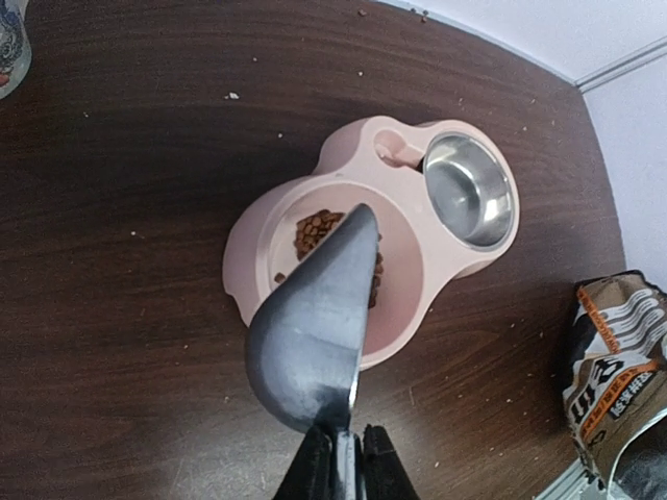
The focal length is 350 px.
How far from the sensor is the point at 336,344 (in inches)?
3.61

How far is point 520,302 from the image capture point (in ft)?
1.276

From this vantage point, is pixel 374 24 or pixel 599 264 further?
pixel 599 264

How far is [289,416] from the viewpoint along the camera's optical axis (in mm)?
90

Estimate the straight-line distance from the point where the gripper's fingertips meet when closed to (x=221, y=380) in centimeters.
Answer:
17.4

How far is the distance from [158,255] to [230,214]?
0.064 m

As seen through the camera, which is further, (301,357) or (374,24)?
(374,24)

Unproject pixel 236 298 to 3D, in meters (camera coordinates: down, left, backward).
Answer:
(0.026, 0.073, -0.231)

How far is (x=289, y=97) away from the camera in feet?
0.964

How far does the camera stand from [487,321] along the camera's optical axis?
35.9 cm

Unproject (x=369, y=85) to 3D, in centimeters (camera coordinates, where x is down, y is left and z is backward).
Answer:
(-18.2, -2.8, -33.5)

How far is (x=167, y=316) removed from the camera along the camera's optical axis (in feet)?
0.749

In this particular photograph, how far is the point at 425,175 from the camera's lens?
0.282 m

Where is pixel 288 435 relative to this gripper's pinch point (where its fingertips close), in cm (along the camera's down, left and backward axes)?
(8.6, 4.4, -15.9)

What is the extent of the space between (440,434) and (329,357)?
288mm

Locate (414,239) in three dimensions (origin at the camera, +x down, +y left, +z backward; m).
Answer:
(-0.017, -0.056, -0.269)

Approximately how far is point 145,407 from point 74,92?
0.259 metres

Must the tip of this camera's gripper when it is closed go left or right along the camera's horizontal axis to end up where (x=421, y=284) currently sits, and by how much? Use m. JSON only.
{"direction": "right", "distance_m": 0.060}

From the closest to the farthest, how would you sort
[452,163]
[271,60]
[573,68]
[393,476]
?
1. [393,476]
2. [271,60]
3. [452,163]
4. [573,68]

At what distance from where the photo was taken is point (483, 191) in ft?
1.141

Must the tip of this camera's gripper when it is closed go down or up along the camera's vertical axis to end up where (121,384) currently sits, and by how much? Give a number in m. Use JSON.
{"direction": "down", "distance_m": 0.035}

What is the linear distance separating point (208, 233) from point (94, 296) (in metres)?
0.099

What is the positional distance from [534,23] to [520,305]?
1.562 ft

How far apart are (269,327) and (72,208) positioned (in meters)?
0.217

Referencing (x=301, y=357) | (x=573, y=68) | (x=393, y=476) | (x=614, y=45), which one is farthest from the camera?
(x=573, y=68)

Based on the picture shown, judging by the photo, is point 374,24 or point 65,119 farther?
point 374,24

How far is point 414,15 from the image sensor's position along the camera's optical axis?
0.393m
